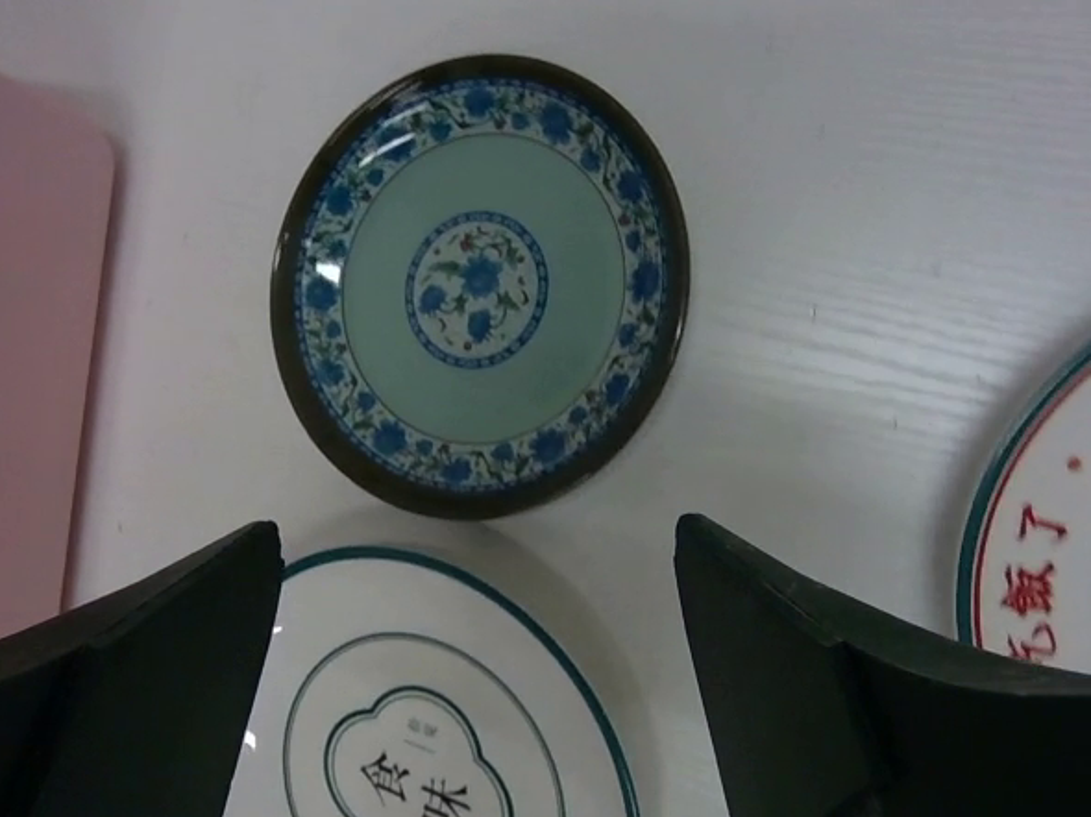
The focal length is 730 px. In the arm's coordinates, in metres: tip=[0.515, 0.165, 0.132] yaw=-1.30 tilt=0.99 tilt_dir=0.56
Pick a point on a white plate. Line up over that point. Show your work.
White plate: pixel (1023, 592)
Going straight down, the gripper lands at: (605, 512)
Offset right in the image: about 0.113 m
Offset up in the image: about -0.020 m
Image right, in the arm's axes = (cos(yaw), sin(yaw)) = (cos(-1.30), sin(-1.30)) = (0.267, -0.964)
Image up, in the arm's axes = (-sin(yaw), cos(yaw)) = (0.964, 0.267)
Move = offset right * image right + offset up * image up = 0.113 * (0.267, -0.964) + (-0.020) * (0.964, 0.267) = (0.011, -0.114) m
Target = tip + move = (0.515, 0.165) + (0.011, -0.114) = (0.526, 0.051) m
Distance to move = sqrt(0.011^2 + (-0.114)^2) = 0.115 m
Lined up before the move (within 0.02 m)? 0.115 >= 0.02, so no
